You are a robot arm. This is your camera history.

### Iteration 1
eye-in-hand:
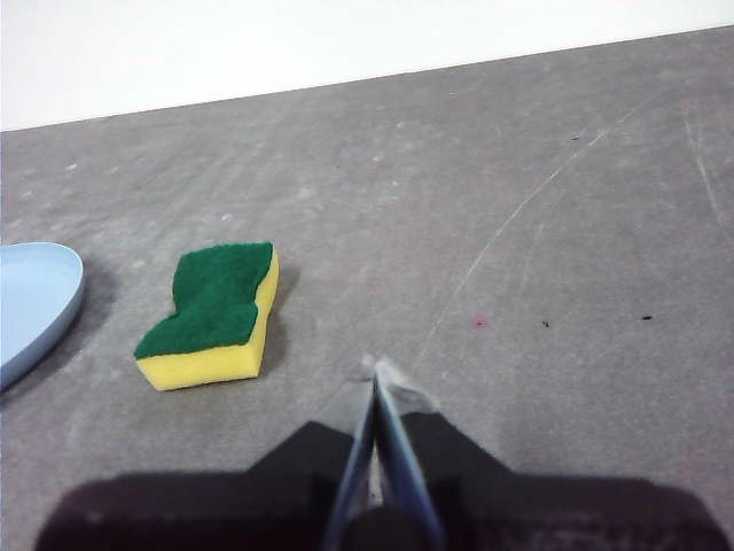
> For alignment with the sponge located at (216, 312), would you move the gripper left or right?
Left, I think.
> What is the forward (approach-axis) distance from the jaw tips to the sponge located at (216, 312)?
0.159 metres forward.

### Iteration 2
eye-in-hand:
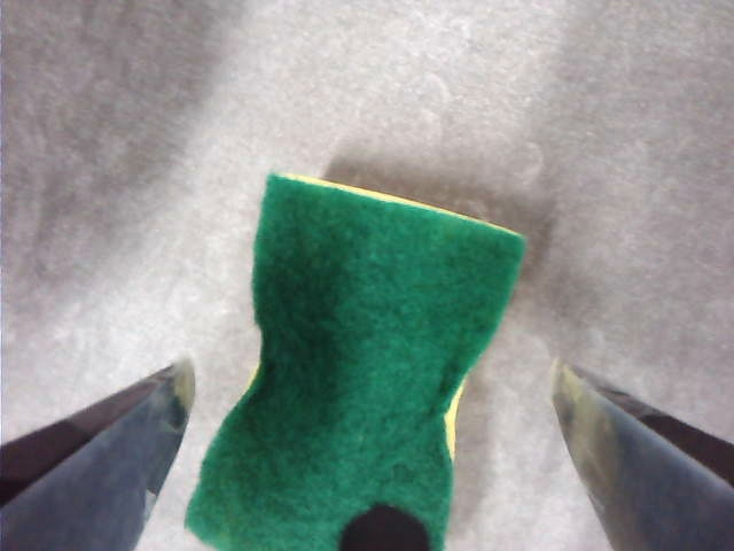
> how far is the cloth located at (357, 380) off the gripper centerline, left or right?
For the cloth located at (357, 380): 0.005 metres to the left.
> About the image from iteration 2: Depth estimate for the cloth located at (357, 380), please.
Somewhere near 0.128 metres.
